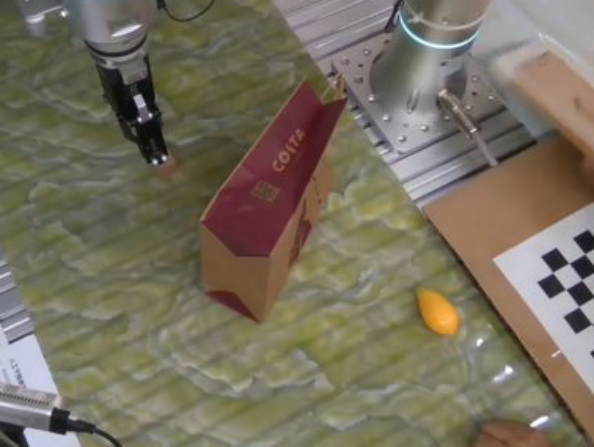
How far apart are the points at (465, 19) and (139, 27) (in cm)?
51.6
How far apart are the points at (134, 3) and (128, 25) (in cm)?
2.6
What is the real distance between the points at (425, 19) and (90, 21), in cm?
53.3
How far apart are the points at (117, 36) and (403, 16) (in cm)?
52.0
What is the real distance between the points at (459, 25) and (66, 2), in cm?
58.5
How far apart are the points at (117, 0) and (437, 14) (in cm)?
51.7
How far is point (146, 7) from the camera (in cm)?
73.1
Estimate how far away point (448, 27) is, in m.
1.044
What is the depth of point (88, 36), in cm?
73.7
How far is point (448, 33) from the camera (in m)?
1.055
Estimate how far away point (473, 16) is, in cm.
103.4
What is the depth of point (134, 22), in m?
0.730
